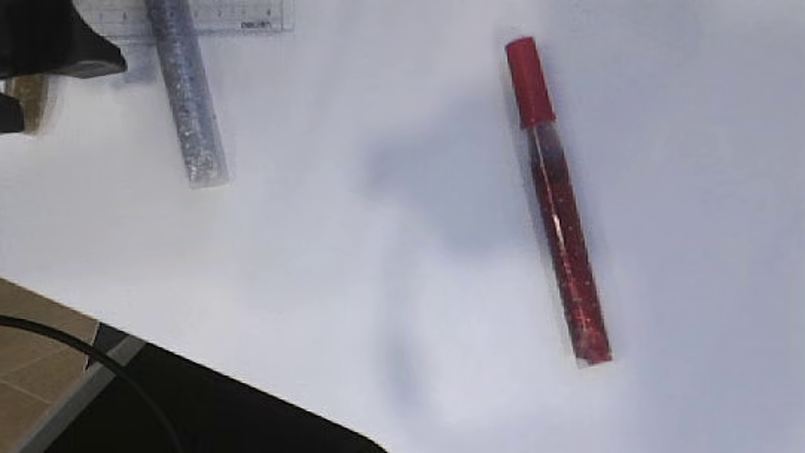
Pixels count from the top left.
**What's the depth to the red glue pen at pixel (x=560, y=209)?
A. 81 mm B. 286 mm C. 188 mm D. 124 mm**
B

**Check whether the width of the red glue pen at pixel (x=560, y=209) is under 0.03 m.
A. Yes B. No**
A

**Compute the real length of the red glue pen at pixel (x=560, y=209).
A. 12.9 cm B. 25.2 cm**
A

